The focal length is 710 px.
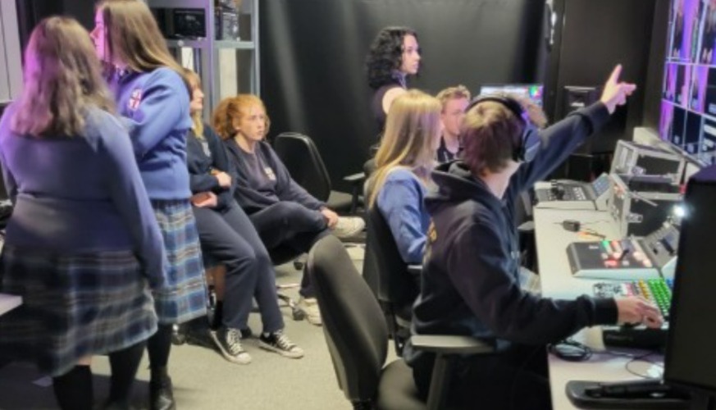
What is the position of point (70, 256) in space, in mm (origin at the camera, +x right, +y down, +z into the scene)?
(-849, 152, 2092)

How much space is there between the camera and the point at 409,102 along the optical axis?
2.70 meters

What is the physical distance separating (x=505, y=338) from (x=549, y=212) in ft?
5.67

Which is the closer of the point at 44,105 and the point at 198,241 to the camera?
the point at 44,105

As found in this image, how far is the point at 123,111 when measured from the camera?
2.40 metres

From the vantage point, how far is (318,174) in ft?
13.9

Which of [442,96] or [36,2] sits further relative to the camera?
[442,96]

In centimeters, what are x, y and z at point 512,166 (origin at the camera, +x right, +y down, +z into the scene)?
(39, -10, 178)

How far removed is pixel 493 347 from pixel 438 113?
4.13ft

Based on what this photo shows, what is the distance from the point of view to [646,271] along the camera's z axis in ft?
6.92

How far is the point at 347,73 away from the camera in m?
5.50

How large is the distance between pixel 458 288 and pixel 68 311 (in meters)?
1.19

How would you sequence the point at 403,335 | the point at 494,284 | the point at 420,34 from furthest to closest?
the point at 420,34
the point at 403,335
the point at 494,284

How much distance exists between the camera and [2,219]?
2.65 meters

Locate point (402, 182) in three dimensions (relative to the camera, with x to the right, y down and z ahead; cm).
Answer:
(16, -8, 248)

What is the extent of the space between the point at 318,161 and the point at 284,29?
5.48ft

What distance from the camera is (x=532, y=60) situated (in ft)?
17.4

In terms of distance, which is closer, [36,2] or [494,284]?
[494,284]

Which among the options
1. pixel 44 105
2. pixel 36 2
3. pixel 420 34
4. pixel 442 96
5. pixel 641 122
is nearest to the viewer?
pixel 44 105

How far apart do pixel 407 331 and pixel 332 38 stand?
11.6 feet

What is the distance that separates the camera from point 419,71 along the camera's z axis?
5336 mm

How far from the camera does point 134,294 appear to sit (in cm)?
225

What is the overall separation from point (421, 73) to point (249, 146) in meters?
2.18
